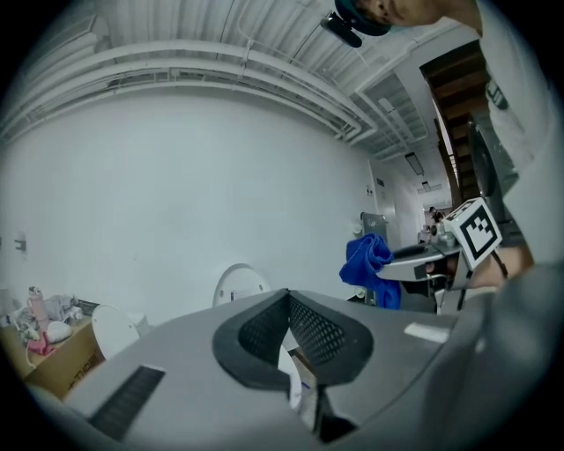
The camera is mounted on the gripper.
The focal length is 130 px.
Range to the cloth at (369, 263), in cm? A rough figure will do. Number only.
17
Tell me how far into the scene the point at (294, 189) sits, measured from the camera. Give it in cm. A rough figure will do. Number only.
123
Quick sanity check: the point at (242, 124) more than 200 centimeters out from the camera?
no
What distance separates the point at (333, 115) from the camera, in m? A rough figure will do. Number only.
1.45
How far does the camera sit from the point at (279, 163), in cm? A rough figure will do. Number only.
119
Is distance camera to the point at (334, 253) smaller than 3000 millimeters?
yes
